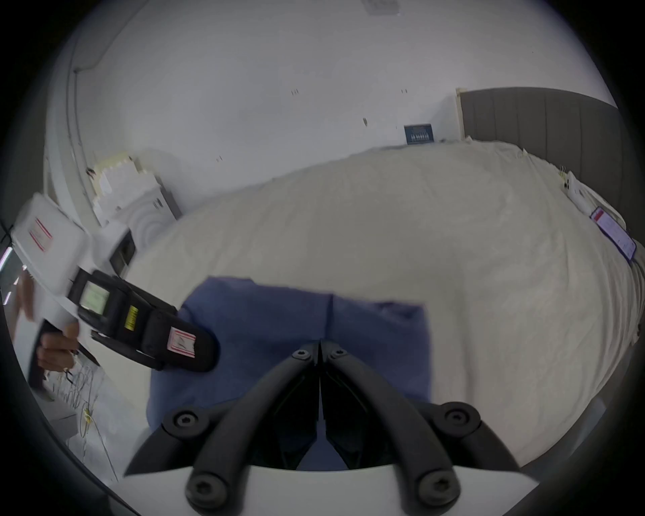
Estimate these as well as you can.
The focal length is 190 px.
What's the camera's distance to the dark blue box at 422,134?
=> 34.5 inches
